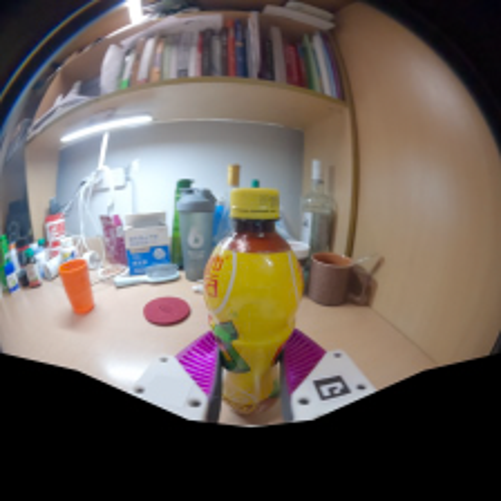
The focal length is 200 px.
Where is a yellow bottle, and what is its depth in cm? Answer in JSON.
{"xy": [253, 298], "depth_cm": 8.2}
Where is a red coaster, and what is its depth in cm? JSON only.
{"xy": [166, 312], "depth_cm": 31.9}
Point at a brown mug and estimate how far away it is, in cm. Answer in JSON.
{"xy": [334, 278], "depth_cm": 36.1}
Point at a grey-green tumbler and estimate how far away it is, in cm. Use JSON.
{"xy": [195, 231], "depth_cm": 42.6}
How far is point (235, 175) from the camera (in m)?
0.42
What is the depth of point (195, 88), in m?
0.29
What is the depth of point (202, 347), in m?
0.10
